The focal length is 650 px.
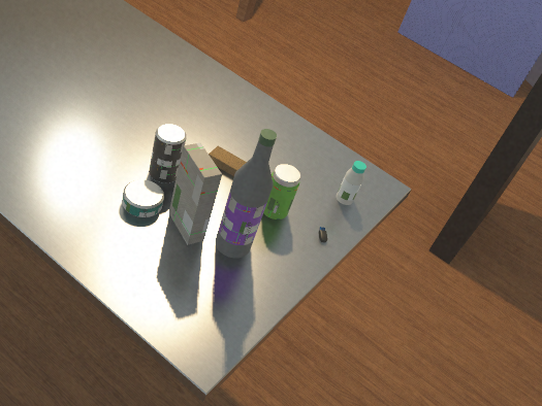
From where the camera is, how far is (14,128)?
1.44 meters

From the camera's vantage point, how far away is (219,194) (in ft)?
4.78

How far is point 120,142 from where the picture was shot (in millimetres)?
1494

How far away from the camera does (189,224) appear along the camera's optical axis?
4.259ft

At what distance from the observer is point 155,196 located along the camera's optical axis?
135.3 centimetres

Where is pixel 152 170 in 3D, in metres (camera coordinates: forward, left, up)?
(1.421, 0.260, 0.071)

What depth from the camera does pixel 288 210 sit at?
144.0 centimetres

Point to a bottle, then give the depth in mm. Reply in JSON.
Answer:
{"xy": [351, 183], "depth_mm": 1496}

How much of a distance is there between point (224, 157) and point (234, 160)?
2.5cm

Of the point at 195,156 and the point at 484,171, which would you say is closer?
the point at 195,156

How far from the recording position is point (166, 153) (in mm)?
1371

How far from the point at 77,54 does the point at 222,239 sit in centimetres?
72.8

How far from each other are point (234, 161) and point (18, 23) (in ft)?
2.43

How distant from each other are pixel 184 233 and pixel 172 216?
0.05 metres

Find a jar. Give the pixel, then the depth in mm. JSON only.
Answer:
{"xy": [282, 191], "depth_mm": 1379}

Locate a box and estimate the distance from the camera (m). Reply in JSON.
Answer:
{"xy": [226, 160], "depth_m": 1.511}

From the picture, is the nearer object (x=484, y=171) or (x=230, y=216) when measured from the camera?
(x=230, y=216)

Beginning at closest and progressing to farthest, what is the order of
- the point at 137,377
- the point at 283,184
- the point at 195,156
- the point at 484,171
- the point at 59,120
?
the point at 195,156 → the point at 283,184 → the point at 59,120 → the point at 137,377 → the point at 484,171

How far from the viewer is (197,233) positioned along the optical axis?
4.318 feet

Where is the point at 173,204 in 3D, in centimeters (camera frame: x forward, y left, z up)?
(134.4, 20.1, -0.3)
